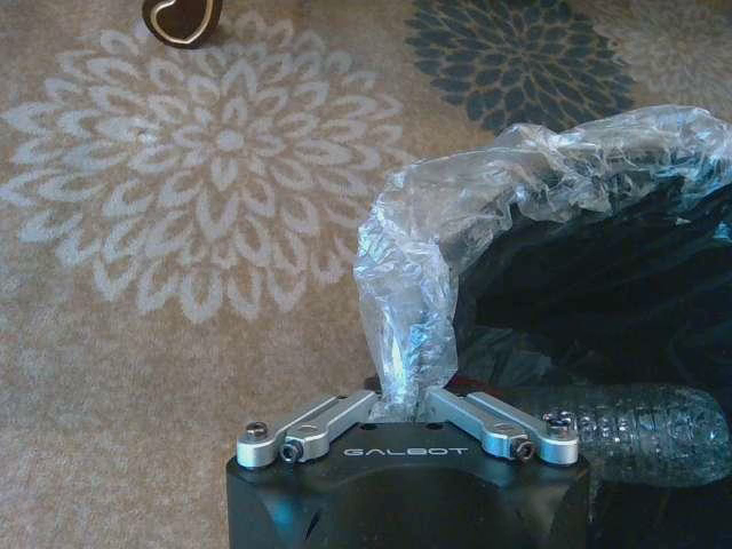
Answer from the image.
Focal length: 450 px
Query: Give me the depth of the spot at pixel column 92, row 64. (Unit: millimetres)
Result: 535 millimetres
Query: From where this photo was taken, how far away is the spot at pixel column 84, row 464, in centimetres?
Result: 37.1 centimetres
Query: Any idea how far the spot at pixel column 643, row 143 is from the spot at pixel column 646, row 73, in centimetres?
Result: 72.8 centimetres
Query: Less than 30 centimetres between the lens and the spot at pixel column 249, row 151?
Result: no
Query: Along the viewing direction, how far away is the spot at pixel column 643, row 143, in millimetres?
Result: 184 millimetres
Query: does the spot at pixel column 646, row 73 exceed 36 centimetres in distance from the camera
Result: yes
